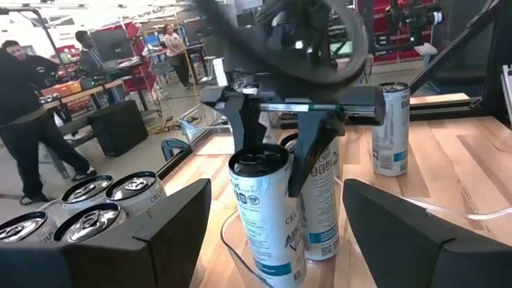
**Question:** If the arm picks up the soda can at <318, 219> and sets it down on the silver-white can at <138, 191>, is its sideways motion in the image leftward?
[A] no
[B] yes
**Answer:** [B]

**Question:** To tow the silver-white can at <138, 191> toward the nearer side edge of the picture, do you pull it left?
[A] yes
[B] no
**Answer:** [A]

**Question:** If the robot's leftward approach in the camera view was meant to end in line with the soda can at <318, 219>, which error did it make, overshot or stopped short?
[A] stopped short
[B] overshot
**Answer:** [B]

